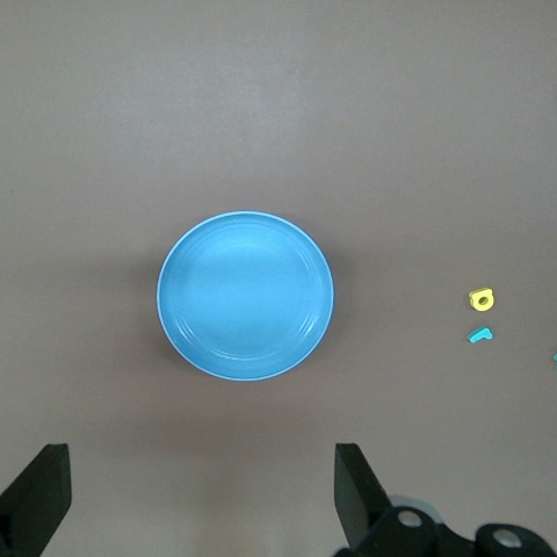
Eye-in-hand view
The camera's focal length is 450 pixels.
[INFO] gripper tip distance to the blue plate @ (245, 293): 36.5 centimeters.
